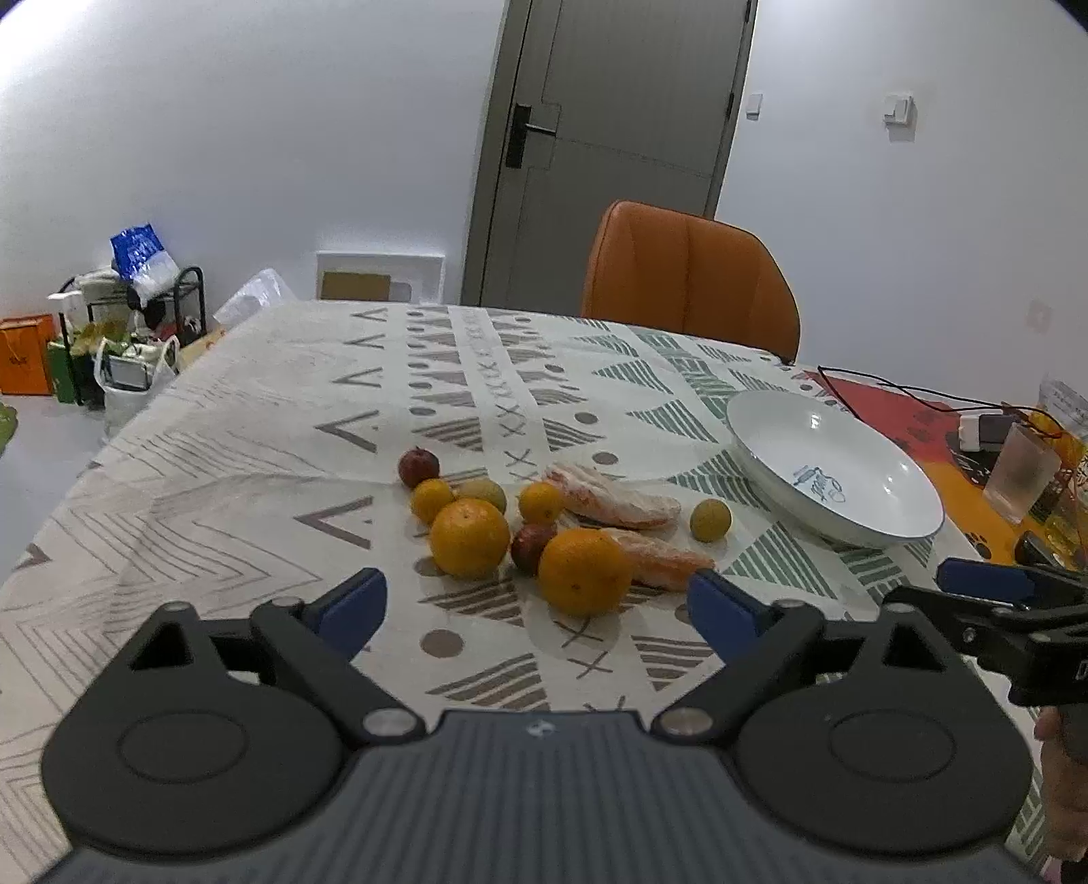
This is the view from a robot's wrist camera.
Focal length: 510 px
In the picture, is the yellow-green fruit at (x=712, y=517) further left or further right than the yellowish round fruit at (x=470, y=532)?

right

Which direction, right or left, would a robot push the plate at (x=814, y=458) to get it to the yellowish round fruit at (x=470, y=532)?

left

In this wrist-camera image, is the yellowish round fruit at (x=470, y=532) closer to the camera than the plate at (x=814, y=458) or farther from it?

closer

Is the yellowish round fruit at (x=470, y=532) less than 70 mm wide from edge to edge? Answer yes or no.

Yes

